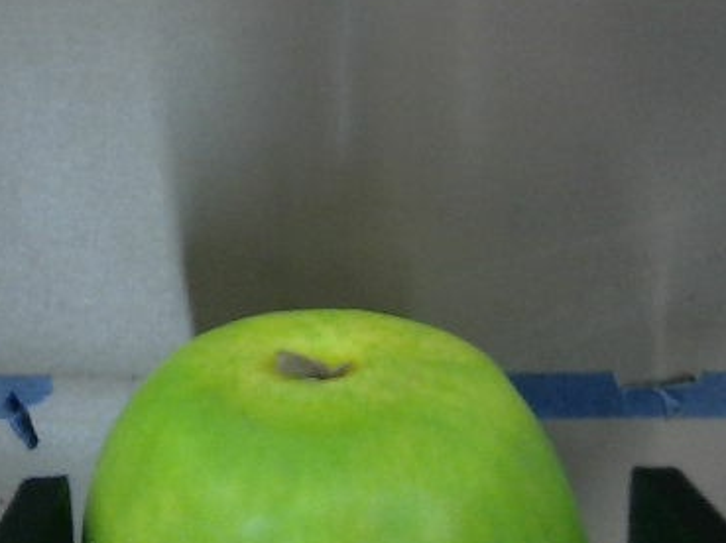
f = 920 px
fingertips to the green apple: 4 cm
